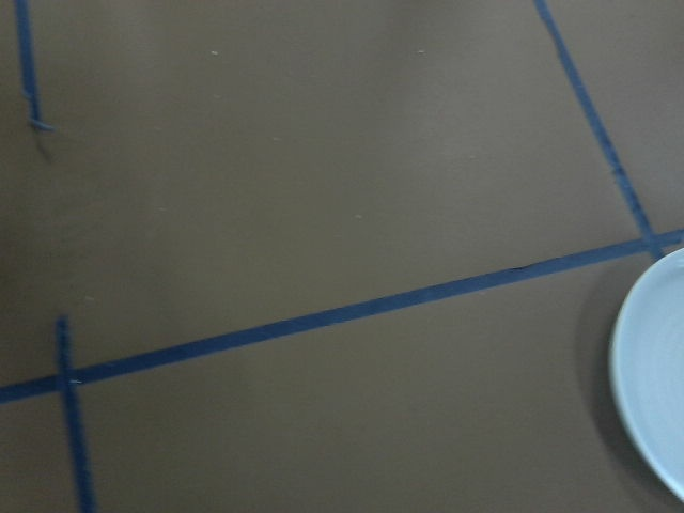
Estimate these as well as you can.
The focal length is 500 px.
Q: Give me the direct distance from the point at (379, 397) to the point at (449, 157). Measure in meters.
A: 0.176 m
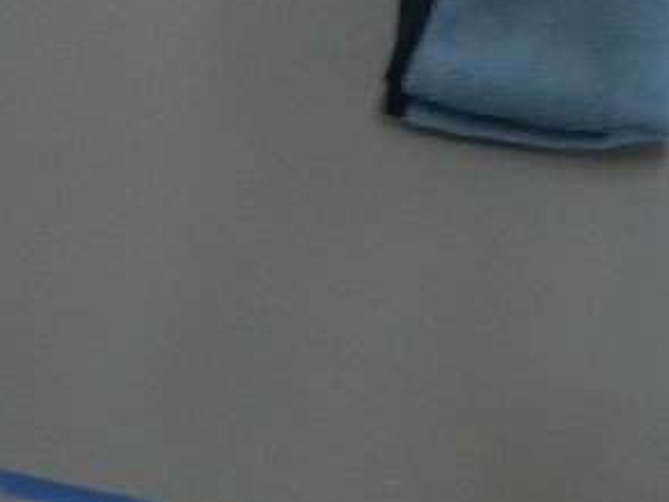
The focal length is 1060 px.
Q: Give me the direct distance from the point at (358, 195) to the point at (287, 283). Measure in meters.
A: 0.044 m
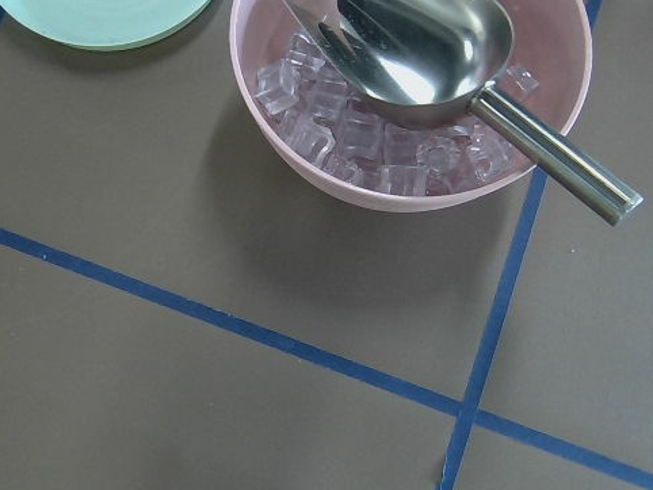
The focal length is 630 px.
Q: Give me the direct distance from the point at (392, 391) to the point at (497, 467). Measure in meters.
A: 0.078 m
